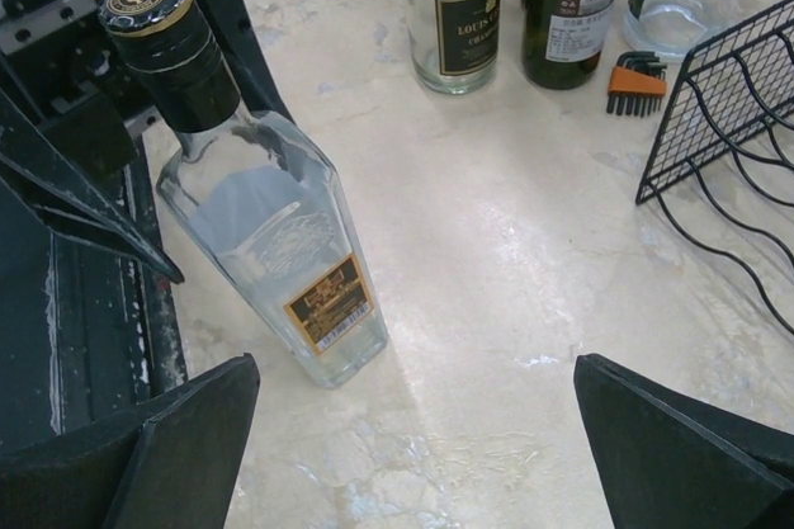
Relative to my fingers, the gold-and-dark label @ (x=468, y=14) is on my right.
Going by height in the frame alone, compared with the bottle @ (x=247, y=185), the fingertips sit lower.
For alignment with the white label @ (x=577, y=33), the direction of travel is right.
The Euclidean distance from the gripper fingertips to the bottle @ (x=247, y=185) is 111mm.
